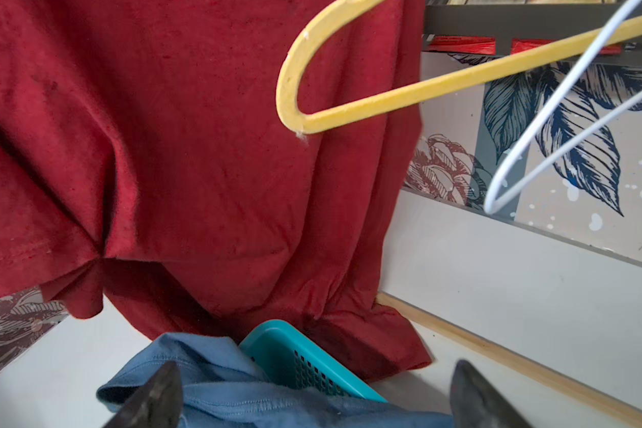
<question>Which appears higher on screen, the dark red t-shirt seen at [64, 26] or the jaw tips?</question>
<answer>The dark red t-shirt seen at [64, 26].</answer>
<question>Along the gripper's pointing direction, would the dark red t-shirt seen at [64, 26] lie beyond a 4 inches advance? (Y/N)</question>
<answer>Y.</answer>
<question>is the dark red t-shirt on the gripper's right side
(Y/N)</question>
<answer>N.</answer>
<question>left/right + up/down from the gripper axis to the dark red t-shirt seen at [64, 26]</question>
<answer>Left: 6.5 inches and up: 2.8 inches.</answer>
